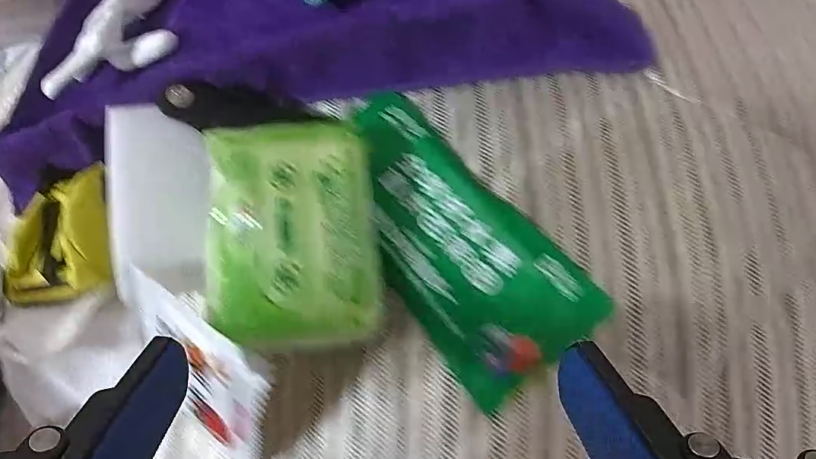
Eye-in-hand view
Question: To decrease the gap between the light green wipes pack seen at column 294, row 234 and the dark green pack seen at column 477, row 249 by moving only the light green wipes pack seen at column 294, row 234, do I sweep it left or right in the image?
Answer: Right.

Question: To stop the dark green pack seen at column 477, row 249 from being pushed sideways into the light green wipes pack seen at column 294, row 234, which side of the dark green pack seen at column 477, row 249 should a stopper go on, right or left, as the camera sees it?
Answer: Left.

